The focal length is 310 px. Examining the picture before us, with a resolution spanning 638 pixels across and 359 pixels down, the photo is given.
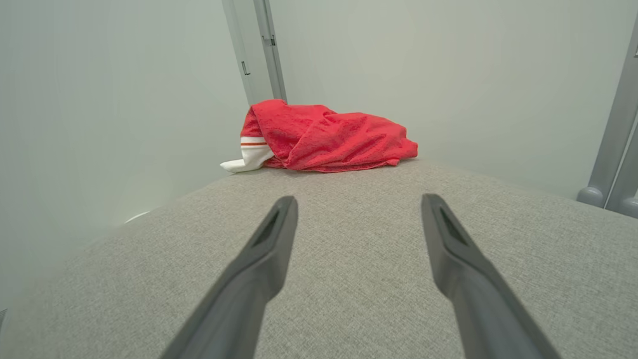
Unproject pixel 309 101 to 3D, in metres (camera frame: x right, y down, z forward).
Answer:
(-0.030, -0.268, 1.077)

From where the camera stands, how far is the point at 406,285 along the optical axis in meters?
0.235

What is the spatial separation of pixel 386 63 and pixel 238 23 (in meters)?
0.400

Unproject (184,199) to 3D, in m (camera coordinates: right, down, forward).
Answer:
(-0.187, 0.028, 0.455)

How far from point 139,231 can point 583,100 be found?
69.9 centimetres

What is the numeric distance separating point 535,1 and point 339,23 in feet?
1.588

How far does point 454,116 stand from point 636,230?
0.470 m

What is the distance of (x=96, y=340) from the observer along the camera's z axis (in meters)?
0.258

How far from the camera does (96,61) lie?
2.218 ft

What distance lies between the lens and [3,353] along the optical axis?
0.915 feet

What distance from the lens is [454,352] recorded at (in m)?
0.184

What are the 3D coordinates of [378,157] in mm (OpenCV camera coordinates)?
(81, -30, 423)

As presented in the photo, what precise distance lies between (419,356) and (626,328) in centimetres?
13.4

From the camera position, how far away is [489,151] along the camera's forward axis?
65.2cm

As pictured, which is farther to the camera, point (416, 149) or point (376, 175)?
point (416, 149)

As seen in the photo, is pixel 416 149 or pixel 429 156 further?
pixel 429 156

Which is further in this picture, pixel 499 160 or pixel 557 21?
pixel 499 160

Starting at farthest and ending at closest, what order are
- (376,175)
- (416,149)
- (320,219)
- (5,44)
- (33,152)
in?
1. (33,152)
2. (5,44)
3. (416,149)
4. (376,175)
5. (320,219)

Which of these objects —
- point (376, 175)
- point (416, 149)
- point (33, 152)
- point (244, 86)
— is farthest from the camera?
point (244, 86)

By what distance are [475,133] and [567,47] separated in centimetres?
23.2

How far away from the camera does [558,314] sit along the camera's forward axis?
0.192 m

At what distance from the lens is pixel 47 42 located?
621mm

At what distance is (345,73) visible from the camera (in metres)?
0.899
